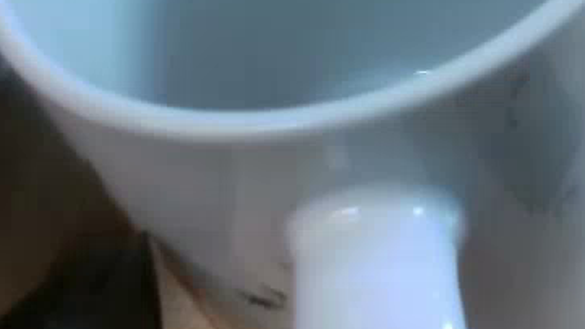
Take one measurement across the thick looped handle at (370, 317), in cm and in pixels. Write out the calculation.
Actual size ≈ 1.7 cm
Endpoints: (293, 320), (463, 314)
Size in pixels = √((463 - 293)² + (320 - 314)²) = 170 px
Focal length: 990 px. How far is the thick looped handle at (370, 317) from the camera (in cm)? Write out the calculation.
Distance = focal length · actual size / size in pixels = 990 · 1.7 / 170 = 9.9 cm
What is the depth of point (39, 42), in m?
0.110
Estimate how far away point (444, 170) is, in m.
0.101
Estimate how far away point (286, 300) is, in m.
0.117
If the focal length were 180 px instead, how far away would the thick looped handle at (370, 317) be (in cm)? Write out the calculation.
Distance = focal length · actual size / size in pixels = 180 · 1.7 / 170 = 1.8 cm
